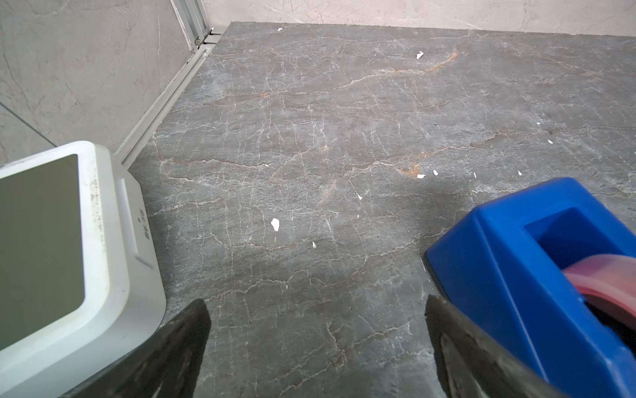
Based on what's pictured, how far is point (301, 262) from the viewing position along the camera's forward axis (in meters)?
0.16

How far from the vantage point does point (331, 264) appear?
155 mm

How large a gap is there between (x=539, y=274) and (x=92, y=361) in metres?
0.20

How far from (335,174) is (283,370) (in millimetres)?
135

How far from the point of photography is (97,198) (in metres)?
0.14

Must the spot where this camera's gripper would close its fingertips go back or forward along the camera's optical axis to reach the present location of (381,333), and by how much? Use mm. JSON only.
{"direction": "forward", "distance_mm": 38}

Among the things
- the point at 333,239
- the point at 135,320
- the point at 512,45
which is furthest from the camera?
the point at 512,45

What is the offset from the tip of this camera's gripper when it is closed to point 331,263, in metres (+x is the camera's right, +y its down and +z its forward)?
(0.010, -0.003, 0.060)

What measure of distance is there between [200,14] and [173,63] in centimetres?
9.3

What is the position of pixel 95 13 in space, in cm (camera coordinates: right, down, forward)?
(-25.9, -19.5, 26.0)

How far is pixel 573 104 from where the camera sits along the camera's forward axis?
24.2cm

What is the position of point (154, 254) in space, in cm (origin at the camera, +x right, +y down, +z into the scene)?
(-11.3, 4.2, 15.6)

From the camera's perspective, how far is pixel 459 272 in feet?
0.41

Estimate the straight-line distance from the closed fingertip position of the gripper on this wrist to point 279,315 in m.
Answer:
0.06

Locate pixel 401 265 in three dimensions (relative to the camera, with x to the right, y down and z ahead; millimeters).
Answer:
(59, 48, 153)

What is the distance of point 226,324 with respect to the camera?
138mm

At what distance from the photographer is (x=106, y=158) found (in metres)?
0.16

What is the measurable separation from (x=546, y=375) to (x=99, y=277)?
20.5 centimetres

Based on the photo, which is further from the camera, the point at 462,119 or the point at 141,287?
the point at 462,119

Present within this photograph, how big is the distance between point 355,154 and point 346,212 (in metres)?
0.06

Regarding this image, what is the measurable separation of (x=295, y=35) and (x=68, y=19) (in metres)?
0.26

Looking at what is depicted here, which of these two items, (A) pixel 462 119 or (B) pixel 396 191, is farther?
(A) pixel 462 119

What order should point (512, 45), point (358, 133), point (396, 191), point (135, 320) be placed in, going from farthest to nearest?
point (512, 45) > point (358, 133) > point (396, 191) > point (135, 320)

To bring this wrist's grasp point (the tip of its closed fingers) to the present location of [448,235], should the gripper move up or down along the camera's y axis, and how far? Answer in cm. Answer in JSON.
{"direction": "up", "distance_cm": 2.7}

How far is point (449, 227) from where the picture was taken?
16.8 centimetres

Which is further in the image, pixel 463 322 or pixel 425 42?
pixel 425 42

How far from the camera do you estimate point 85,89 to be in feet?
0.82
